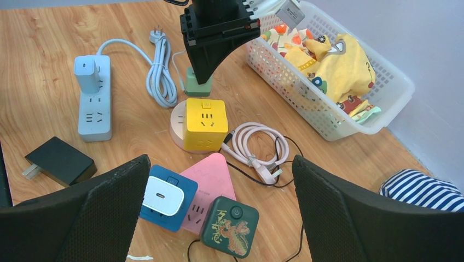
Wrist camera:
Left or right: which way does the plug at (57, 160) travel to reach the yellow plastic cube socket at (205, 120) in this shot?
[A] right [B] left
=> A
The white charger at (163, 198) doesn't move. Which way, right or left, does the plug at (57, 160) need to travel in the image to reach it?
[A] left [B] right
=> B
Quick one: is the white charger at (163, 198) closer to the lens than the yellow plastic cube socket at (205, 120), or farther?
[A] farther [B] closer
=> B
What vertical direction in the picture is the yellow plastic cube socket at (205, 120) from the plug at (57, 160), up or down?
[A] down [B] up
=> B
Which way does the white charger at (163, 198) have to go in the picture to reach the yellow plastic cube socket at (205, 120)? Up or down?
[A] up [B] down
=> A
